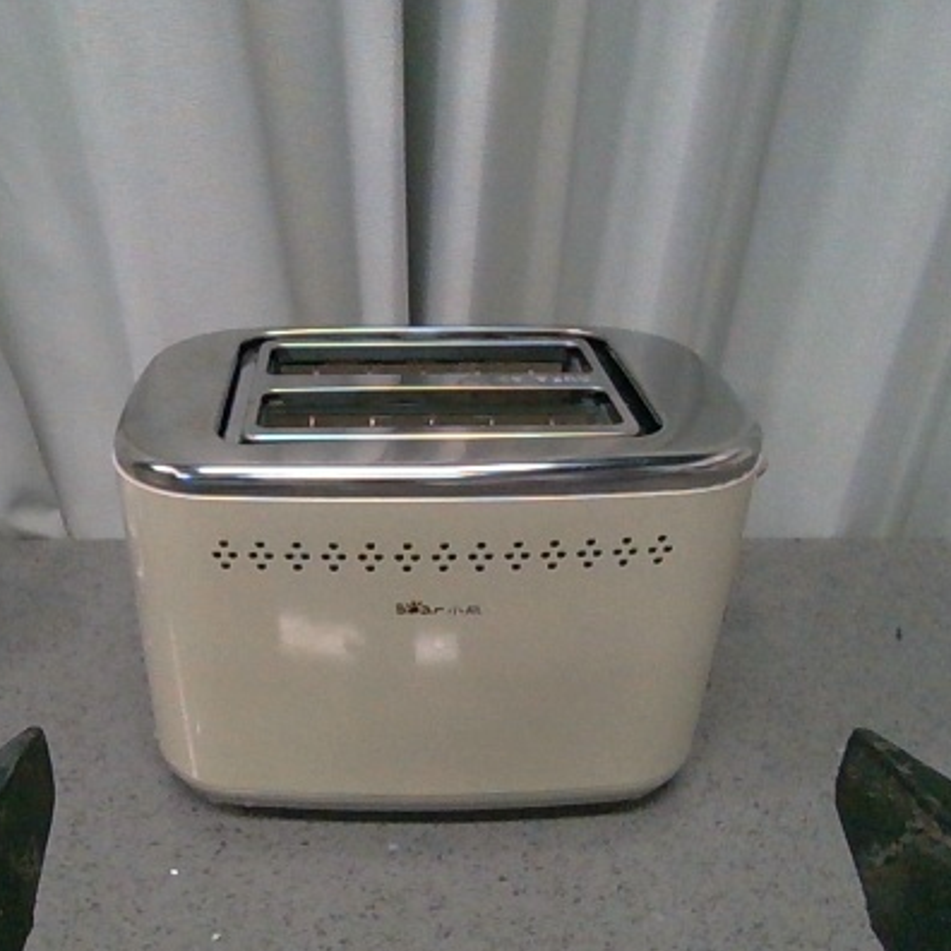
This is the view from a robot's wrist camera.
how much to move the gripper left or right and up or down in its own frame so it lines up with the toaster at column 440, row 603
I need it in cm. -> Move 2.6 centimetres right and 13.2 centimetres down.
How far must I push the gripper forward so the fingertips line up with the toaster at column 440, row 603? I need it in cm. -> Estimated 22.4 centimetres.
